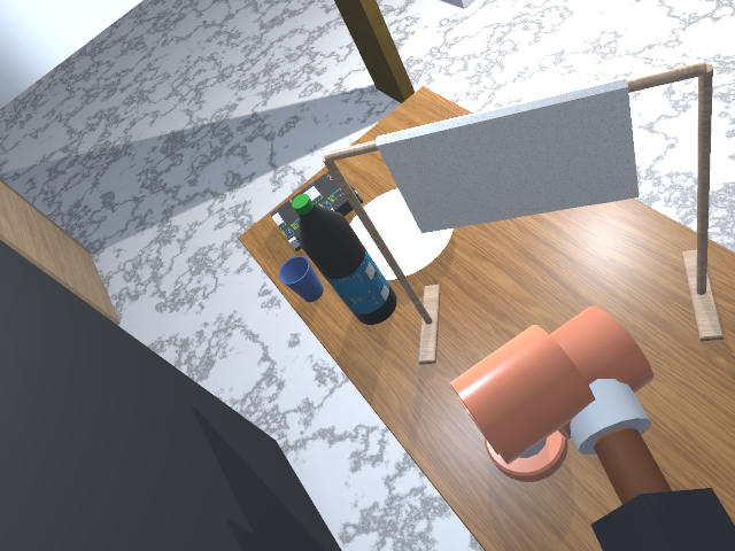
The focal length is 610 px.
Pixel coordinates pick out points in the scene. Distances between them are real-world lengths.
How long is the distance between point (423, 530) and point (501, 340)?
0.834m

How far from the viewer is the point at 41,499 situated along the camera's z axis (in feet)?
2.337

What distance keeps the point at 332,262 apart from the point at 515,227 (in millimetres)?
375

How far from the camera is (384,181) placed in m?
1.379

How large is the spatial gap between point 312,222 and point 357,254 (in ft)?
0.348

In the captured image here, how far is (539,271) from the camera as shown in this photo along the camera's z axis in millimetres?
1081

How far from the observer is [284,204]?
4.671 ft

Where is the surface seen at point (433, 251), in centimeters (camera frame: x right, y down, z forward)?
(12.8, -4.6, 118.3)

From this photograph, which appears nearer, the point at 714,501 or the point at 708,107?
the point at 714,501

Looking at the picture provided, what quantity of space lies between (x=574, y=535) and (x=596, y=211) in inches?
22.08

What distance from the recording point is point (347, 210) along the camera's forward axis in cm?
136.0

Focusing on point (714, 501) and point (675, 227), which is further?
point (675, 227)

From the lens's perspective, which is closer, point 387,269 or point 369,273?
point 369,273

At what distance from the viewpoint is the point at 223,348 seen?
7.596 feet

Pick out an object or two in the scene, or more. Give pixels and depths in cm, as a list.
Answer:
- bottle [343,261]: 101.5 cm
- cup [307,284]: 120.5 cm

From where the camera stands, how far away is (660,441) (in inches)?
33.29

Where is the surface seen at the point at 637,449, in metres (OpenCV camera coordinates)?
(0.231, 0.148, 0.521)

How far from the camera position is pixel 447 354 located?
1.059 metres
